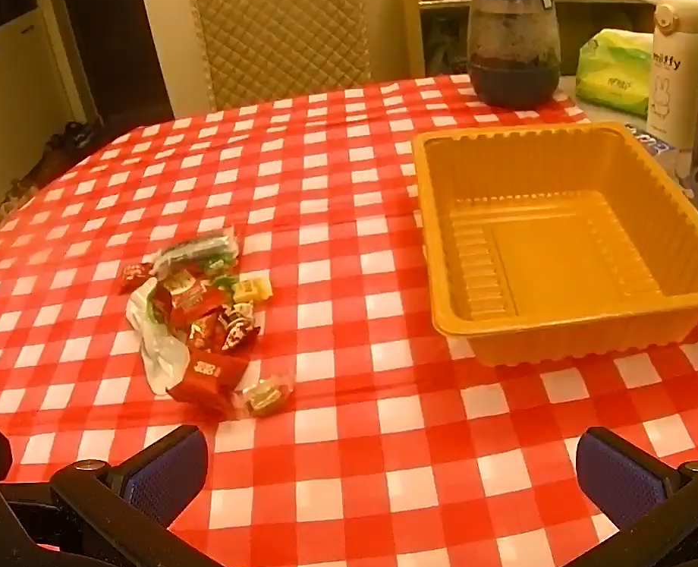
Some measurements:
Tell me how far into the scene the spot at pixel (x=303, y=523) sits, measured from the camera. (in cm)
30.8 cm.

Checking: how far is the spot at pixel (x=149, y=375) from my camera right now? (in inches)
16.4 in.

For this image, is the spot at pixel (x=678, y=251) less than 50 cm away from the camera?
Yes.

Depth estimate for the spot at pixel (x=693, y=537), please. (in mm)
64 mm.

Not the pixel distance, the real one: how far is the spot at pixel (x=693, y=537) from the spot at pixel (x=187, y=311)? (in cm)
42.9 cm.

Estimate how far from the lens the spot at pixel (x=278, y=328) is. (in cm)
44.4 cm.

